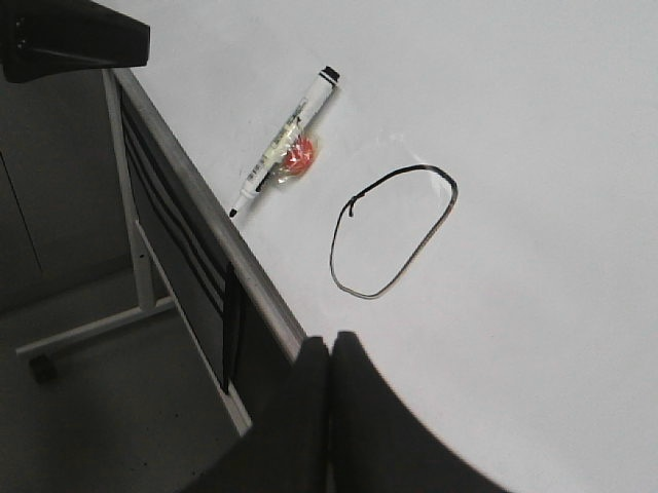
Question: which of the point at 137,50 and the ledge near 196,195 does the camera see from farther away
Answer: ledge near 196,195

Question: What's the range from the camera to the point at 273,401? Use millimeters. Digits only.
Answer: 84

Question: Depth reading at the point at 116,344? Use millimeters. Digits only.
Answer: 1295

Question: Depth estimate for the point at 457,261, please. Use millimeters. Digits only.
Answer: 302

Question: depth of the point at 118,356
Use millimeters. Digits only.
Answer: 1272

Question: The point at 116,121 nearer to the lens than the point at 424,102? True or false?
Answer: false

